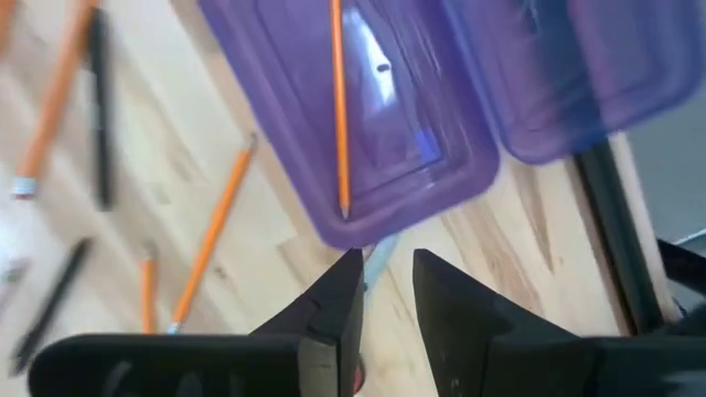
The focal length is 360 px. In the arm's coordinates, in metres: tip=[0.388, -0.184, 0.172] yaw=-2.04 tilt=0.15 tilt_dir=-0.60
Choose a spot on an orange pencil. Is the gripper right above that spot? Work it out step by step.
Orange pencil: at (344, 165)
Spot straight below the gripper: (364, 178)
Error right in the picture: about -0.015 m
Error up in the picture: about 0.010 m
Picture right, in the arm's axes = (cos(yaw), sin(yaw)) = (cos(-2.04), sin(-2.04)) = (-0.452, -0.892)
Picture up, in the arm's axes = (-sin(yaw), cos(yaw)) = (0.892, -0.452)
Move = error right * picture right + error up * picture up = -0.015 * (-0.452, -0.892) + 0.010 * (0.892, -0.452) = (0.016, 0.009) m
Goal = tip + move = (0.388, -0.184) + (0.016, 0.009) = (0.404, -0.175) m
Distance to move = sqrt(0.016^2 + 0.009^2) = 0.018 m
Lined up (within 0.02 m)? 0.018 < 0.02, so yes
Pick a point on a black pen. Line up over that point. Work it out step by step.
Black pen: at (33, 338)
Spot straight below the gripper: (364, 178)
Error right in the picture: about -0.274 m
Error up in the picture: about -0.133 m
Picture right, in the arm's axes = (cos(yaw), sin(yaw)) = (cos(-2.04), sin(-2.04)) = (-0.452, -0.892)
Picture up, in the arm's axes = (-sin(yaw), cos(yaw)) = (0.892, -0.452)
Move = error right * picture right + error up * picture up = -0.274 * (-0.452, -0.892) + (-0.133) * (0.892, -0.452) = (0.005, 0.305) m
Goal = tip + move = (0.388, -0.184) + (0.005, 0.305) = (0.393, 0.121) m
Distance to move = sqrt(0.005^2 + 0.305^2) = 0.305 m
Lined up before moving (within 0.02 m)? 0.305 >= 0.02, so no
